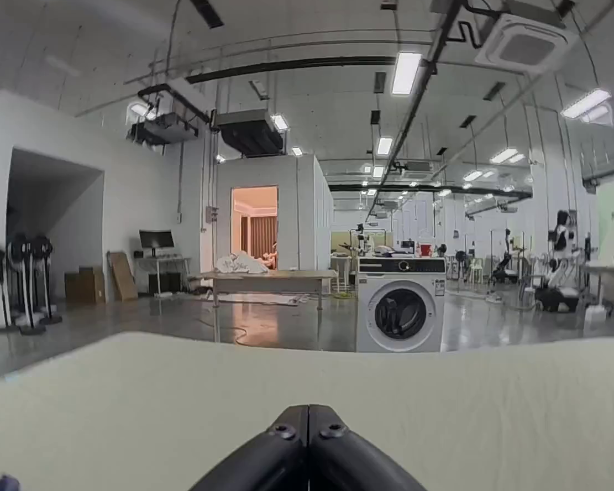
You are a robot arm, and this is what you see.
[INFO] lens-to-spot at pixel x=366, y=344 distance: 1.97m
[INFO] camera-to-spot at pixel x=527, y=381 distance: 0.61m
[INFO] depth of the spot at pixel x=101, y=263: 4.62m
[INFO] range to the spot at pixel x=347, y=31: 5.08m
[INFO] nearer to lens (the spot at pixel x=458, y=392 / the spot at pixel x=38, y=323): the spot at pixel x=458, y=392
[INFO] the spot at pixel x=536, y=130 z distance from camera: 5.67m
